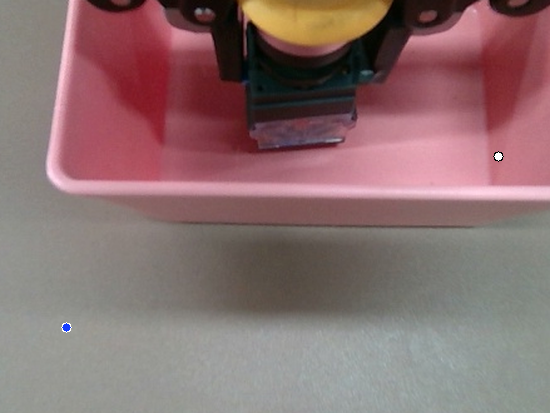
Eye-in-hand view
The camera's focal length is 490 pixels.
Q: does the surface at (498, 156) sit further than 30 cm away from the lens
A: no
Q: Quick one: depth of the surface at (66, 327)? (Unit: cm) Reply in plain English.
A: Approximately 18.1 cm.
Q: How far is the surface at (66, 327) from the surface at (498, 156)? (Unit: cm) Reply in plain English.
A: It's about 17.2 cm.
